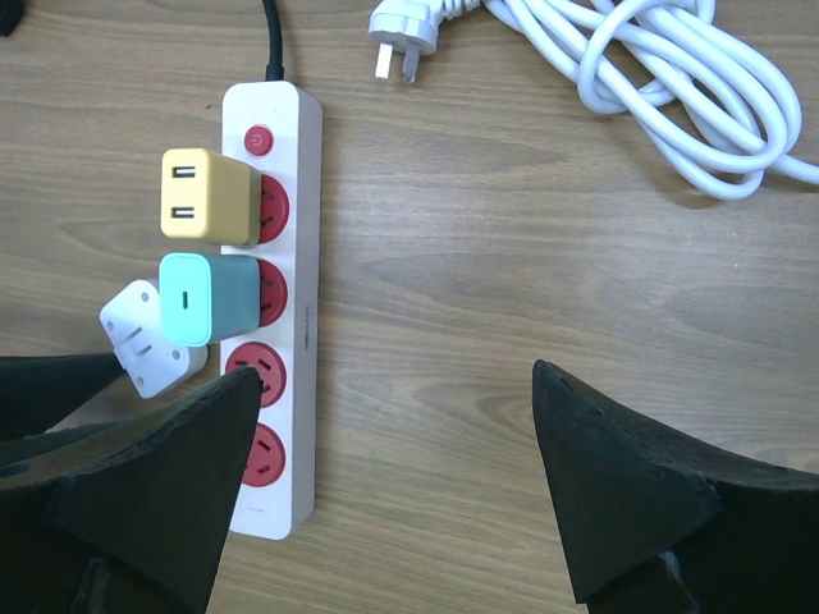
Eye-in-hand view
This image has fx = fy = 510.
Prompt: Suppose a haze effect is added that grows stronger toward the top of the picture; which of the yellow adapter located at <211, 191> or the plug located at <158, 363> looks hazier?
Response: the yellow adapter

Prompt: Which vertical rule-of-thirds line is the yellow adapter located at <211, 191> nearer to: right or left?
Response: left

